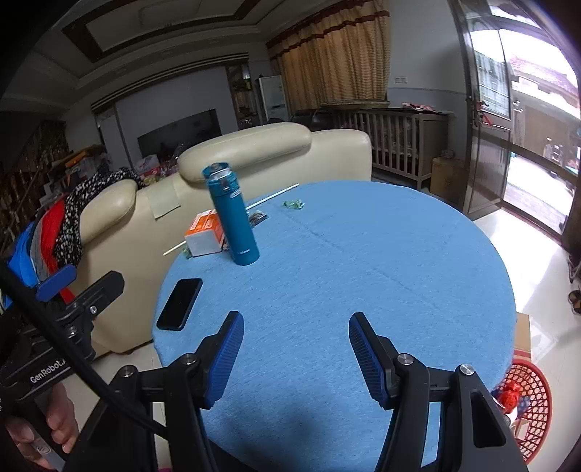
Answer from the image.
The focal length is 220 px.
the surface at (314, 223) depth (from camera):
23.8 in
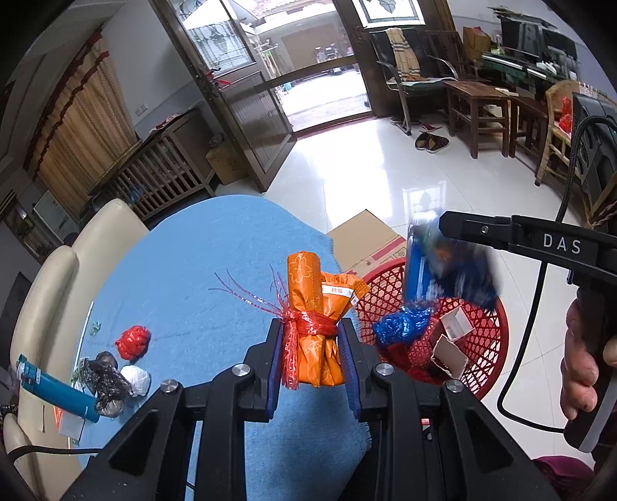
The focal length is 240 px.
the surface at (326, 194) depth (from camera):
58.7 in
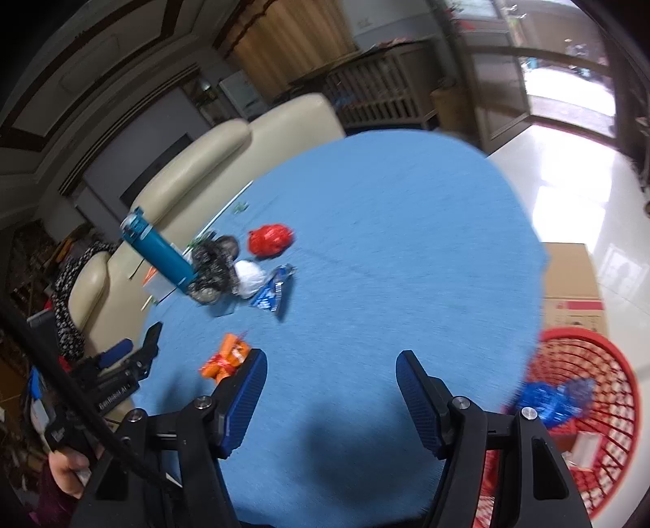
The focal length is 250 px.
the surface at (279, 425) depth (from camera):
8.6 in
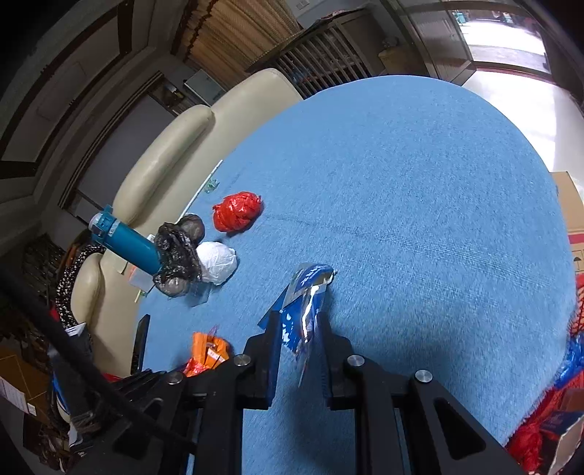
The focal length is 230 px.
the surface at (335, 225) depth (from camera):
8.3 in
